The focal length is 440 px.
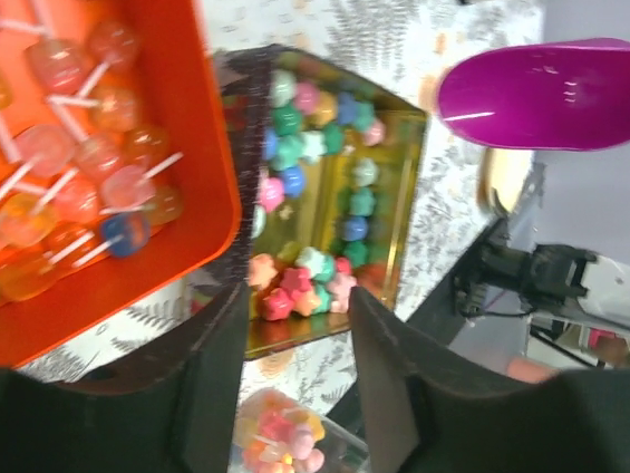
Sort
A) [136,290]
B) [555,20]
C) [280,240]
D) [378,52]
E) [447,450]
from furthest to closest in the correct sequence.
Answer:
[555,20]
[378,52]
[280,240]
[136,290]
[447,450]

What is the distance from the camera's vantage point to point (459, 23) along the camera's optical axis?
18.33 inches

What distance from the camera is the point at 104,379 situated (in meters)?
0.066

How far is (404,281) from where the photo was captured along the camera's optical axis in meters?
0.490

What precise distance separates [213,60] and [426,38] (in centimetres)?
25.8

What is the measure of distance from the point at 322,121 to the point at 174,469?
0.878 feet

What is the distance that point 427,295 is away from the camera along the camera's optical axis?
1.789ft

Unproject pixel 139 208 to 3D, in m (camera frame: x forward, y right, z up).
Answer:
(0.222, -0.090, 0.015)

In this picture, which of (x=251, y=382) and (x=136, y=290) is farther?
(x=251, y=382)

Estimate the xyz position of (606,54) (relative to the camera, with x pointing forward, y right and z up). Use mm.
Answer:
(217, 143, 89)

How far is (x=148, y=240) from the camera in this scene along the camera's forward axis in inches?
9.07

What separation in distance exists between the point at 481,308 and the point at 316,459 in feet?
1.568

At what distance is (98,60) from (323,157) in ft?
0.571

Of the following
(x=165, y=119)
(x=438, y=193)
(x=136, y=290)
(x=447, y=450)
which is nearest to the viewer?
(x=447, y=450)

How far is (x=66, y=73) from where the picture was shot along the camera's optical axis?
183 mm

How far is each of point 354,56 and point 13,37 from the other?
236 millimetres

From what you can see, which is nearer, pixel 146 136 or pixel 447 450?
pixel 447 450

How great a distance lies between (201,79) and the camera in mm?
183

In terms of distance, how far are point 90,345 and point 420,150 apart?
26.6 centimetres

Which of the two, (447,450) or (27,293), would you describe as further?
(27,293)

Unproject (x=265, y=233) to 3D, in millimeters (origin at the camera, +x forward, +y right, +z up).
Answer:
(300, -34, 2)

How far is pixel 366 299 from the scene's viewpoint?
0.126 m

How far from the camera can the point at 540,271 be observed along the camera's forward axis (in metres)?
0.585
